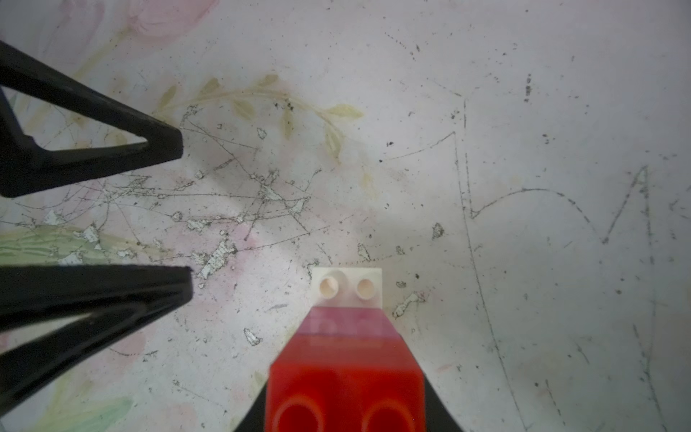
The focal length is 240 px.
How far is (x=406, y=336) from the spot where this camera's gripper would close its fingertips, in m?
0.075

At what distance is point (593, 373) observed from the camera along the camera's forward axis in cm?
13.2

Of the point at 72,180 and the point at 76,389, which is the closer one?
the point at 72,180

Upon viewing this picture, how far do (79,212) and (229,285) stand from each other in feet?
0.560

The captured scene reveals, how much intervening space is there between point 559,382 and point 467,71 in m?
0.189

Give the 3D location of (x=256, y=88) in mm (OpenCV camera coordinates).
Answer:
(-73, -98, 207)

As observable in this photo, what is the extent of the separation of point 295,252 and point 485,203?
13.2 centimetres

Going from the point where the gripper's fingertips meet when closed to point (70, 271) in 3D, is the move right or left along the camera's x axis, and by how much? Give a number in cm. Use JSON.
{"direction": "left", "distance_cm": 6.8}

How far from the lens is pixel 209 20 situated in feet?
0.754

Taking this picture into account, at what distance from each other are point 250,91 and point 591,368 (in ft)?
0.946

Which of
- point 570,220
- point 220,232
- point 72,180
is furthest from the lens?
point 220,232

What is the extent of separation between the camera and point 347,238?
17.1 cm

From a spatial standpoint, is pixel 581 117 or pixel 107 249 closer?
pixel 581 117

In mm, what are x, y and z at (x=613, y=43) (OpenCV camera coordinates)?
(177, -102, 157)

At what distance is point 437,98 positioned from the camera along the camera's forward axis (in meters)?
0.174

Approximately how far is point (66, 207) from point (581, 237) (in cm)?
41.1

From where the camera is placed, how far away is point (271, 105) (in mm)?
201

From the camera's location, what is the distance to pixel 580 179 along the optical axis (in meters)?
0.148

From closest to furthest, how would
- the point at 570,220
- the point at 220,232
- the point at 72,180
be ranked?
the point at 72,180
the point at 570,220
the point at 220,232

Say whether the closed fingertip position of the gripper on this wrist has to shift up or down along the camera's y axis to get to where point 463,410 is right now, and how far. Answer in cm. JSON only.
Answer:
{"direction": "down", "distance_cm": 5.8}

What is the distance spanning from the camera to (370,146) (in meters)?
0.178

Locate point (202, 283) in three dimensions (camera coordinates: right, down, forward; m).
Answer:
(-0.108, 0.052, 0.187)

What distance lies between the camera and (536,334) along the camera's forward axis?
0.140 meters

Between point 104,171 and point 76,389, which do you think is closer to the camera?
point 104,171

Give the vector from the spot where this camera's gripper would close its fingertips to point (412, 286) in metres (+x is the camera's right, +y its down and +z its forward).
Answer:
(0.045, -0.005, 0.062)

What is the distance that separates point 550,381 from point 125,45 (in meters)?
0.435

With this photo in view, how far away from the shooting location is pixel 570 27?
0.164 metres
